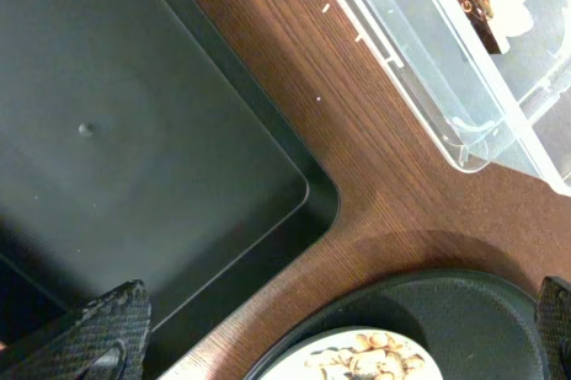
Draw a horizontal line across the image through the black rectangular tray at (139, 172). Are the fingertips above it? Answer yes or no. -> No.
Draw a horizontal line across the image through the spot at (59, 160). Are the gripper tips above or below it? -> Below.
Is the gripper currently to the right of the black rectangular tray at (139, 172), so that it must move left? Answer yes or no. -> Yes
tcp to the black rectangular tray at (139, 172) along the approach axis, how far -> Approximately 148 millimetres.
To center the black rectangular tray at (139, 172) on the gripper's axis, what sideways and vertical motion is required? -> Left: 128 millimetres, then down: 44 millimetres.
